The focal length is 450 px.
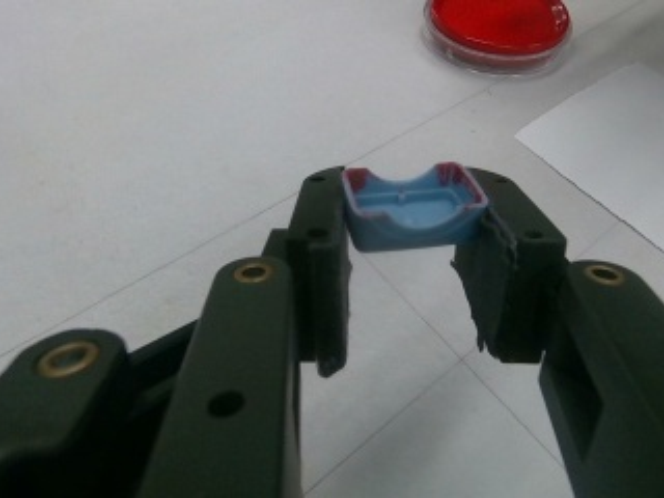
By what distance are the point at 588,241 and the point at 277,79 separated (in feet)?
0.532

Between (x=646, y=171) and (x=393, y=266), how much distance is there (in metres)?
0.124

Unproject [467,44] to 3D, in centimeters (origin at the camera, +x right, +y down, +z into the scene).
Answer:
(6.9, -10.3, 22.0)

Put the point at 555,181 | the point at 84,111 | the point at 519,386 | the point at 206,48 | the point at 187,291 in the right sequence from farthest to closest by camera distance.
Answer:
the point at 206,48 > the point at 84,111 > the point at 555,181 > the point at 187,291 > the point at 519,386

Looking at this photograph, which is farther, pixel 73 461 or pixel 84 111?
pixel 84 111

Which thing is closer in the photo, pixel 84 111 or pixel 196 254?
pixel 196 254

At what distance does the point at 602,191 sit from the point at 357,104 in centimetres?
11.6

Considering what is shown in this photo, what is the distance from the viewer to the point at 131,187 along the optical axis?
188 mm

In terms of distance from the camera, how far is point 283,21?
256 millimetres

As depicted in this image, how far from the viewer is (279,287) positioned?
0.073m

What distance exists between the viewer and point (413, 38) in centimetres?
24.5

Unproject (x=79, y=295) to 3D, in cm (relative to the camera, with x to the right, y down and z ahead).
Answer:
(-8.5, 1.6, 16.0)

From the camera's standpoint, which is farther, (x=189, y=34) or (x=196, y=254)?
(x=189, y=34)

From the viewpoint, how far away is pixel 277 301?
0.070m

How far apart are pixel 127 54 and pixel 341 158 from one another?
5.24 inches

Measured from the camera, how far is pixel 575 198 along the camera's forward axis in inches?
7.01

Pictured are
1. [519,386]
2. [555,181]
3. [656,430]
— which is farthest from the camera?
[555,181]

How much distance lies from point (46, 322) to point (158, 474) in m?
0.134

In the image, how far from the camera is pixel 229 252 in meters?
0.169

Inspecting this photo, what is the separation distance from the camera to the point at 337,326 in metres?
0.083

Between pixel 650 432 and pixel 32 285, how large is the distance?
18.0cm

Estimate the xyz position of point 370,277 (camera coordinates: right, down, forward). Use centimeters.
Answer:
(1.4, 1.0, 16.1)

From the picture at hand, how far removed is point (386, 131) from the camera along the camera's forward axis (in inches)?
8.01
